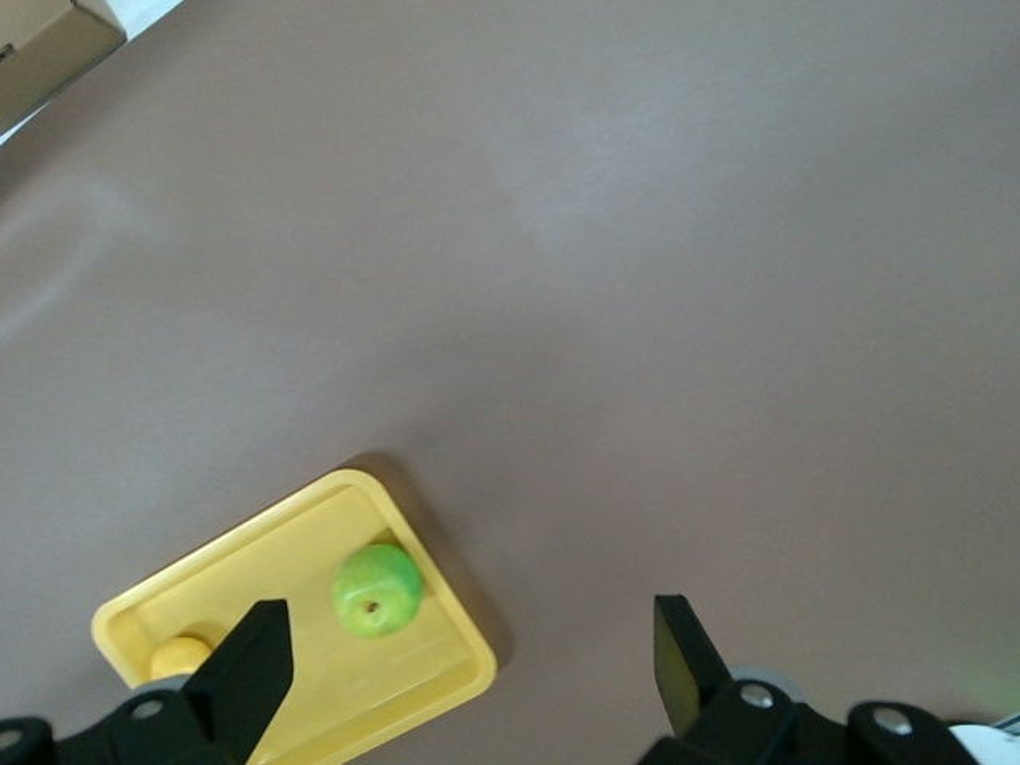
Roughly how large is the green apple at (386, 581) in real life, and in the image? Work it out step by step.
Real size ≈ 8.2 cm
Endpoints: (344, 624), (410, 558)
Size in pixels = sqrt((410 - 344)^2 + (624 - 558)^2) = 93 px
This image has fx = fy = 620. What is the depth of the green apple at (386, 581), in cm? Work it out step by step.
Distance from the camera = focal length * real size / size in pixels = 620 * 8.2 / 93 = 54.7 cm
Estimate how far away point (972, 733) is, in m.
0.617
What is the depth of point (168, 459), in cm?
59.7
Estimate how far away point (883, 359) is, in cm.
55.8
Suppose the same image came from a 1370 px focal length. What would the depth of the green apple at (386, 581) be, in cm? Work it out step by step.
Distance from the camera = focal length * real size / size in pixels = 1370 * 8.2 / 93 = 120.8 cm
